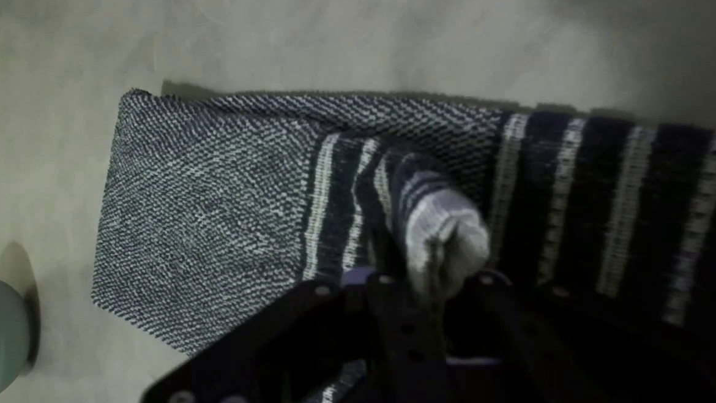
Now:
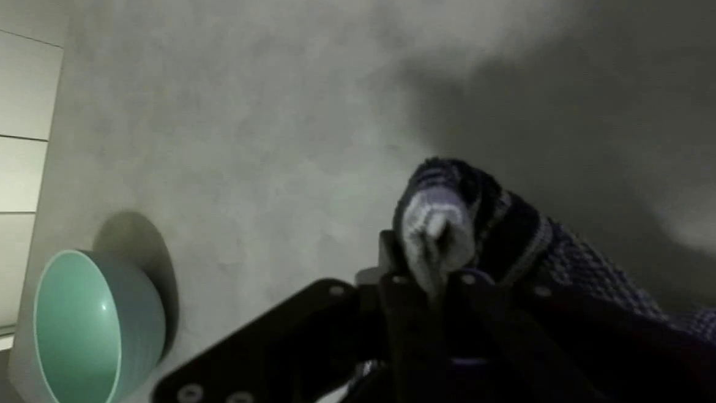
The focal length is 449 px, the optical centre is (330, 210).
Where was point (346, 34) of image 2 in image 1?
[97, 52]
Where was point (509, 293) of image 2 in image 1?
on the gripper
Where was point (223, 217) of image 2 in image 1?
[54, 227]
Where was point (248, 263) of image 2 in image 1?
[71, 259]
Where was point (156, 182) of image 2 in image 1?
[18, 216]
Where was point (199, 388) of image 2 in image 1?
on the gripper
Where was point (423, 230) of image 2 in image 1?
moved
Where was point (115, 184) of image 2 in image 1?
out of view
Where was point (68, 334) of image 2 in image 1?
out of view
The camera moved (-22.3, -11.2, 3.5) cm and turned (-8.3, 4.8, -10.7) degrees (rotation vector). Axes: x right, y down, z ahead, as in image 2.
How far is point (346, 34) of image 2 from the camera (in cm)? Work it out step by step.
In image 1: (97, 52)
Lens distortion: small
Corrected for the turn = (97, 52) rotated by (8.3, -4.8, 10.7) degrees = (72, -86)
Shift in x = 72 − 346 = -274 px
Pixels from centre = 72 − 330 = -258 px
Depth = (focal length × move right − pixels from centre × move ahead) ÷ shift = (449 × (-22.3) − (-258) × 3.5) ÷ (-274) = (-10012.7 − (-903)) ÷ (-274) = -9109.7 ÷ (-274) = 33.2 cm
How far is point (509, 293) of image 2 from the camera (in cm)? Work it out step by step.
In image 1: it moves with the camera, so can't triangulate
Depth by eye ≈ 12.9 cm
